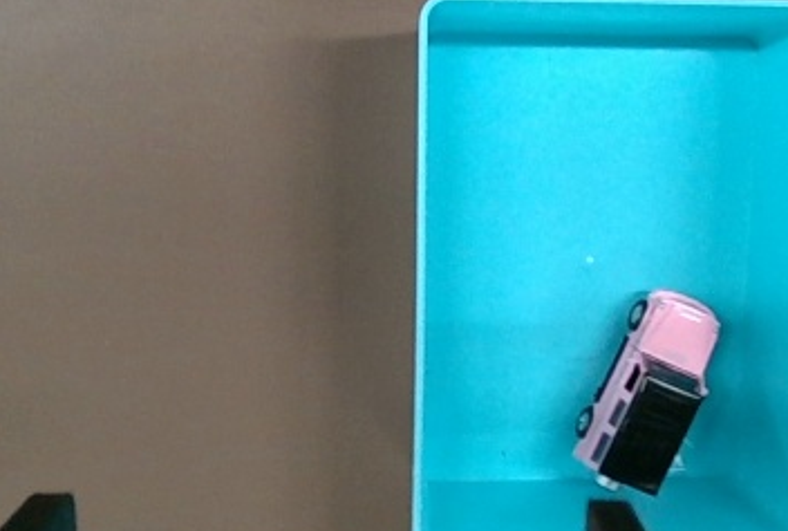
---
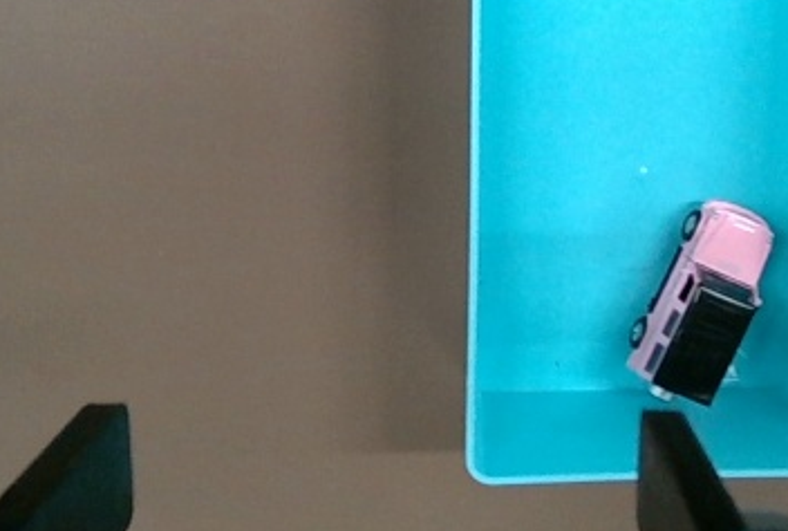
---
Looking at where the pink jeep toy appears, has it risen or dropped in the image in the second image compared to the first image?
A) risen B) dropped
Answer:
A)
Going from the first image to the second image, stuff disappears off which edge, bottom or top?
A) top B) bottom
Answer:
A)
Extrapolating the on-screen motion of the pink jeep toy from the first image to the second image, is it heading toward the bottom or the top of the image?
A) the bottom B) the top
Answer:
B)
